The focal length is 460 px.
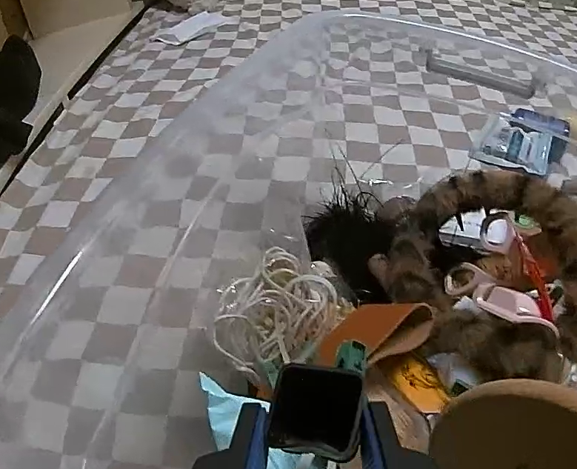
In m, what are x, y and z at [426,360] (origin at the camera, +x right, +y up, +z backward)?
(0.080, -0.072, -0.249)

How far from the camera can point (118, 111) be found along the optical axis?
1.892 feet

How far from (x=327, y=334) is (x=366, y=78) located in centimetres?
20.5

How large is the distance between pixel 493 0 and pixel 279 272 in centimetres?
97.9

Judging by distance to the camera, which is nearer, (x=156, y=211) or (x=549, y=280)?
(x=156, y=211)

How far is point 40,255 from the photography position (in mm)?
400

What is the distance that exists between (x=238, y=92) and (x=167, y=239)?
0.086 meters

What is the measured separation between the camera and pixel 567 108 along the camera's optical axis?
0.292 m

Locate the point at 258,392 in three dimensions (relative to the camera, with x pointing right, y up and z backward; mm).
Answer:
(-17, -87, -240)

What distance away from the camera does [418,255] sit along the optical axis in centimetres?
28.3

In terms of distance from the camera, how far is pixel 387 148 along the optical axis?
1.687ft

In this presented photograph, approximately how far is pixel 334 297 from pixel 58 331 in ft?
0.558

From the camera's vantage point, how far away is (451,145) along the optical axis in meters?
0.517

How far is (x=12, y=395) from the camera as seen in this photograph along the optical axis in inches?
4.26

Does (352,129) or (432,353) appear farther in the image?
(352,129)

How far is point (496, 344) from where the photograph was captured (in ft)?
0.706

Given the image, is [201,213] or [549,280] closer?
[201,213]
